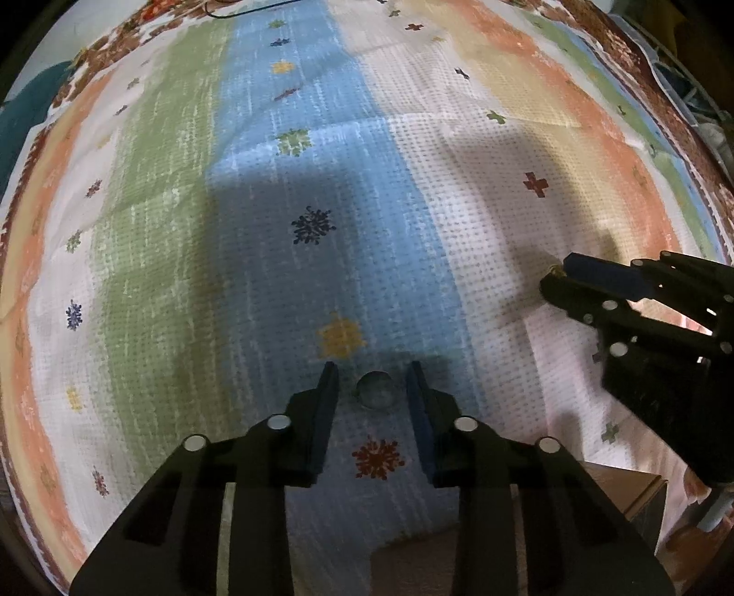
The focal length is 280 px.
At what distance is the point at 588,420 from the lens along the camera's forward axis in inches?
4.71

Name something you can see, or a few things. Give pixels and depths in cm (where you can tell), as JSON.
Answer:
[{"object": "striped cloth", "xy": [320, 183], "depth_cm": 14.1}, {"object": "cardboard box", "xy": [632, 494]}, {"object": "plain silver ring", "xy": [374, 389]}]

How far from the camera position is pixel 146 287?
122 millimetres

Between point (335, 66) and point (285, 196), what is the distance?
0.136m

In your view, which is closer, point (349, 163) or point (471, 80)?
point (349, 163)

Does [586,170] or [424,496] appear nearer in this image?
[424,496]

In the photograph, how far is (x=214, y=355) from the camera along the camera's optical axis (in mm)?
118

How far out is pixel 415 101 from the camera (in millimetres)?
158

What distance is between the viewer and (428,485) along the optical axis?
11.2 centimetres

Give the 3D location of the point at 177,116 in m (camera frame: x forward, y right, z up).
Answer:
(0.151, -0.159, 0.152)

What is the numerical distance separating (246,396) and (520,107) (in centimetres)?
27.6

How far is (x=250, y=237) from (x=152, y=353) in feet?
0.271

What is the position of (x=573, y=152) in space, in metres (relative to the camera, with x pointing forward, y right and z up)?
(0.161, 0.164, 0.122)

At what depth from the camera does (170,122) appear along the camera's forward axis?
5.88 inches

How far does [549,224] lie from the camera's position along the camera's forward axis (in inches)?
5.63

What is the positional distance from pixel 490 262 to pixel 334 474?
0.128m

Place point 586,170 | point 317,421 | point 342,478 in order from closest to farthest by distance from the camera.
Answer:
1. point 317,421
2. point 342,478
3. point 586,170

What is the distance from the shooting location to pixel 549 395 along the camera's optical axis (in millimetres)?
122
